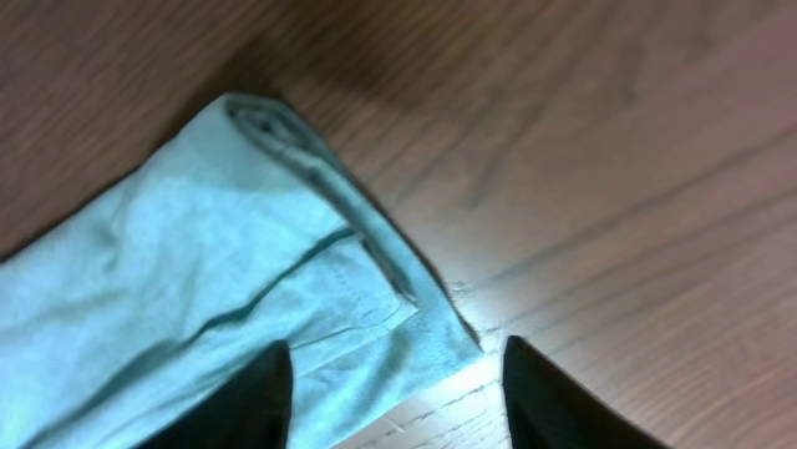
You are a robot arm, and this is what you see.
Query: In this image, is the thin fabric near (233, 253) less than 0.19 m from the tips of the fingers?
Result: Yes
